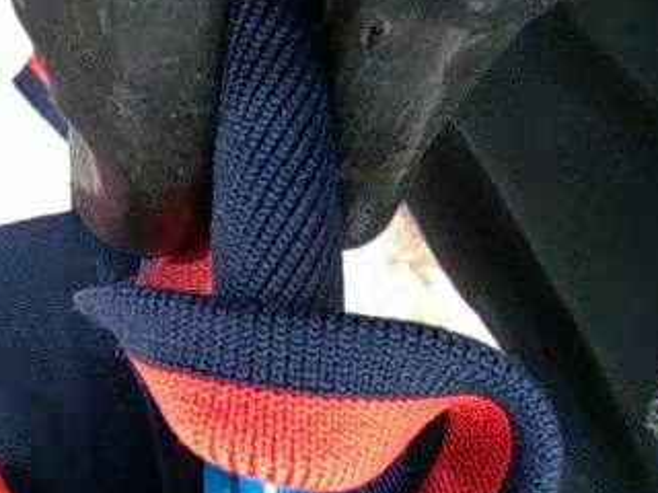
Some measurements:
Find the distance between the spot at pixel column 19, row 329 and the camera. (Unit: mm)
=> Approximately 122mm.
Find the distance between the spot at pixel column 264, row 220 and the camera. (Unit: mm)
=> Approximately 63mm.
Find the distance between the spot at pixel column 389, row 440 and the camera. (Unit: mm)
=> Approximately 70mm.
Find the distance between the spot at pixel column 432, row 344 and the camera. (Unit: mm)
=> Approximately 63mm.
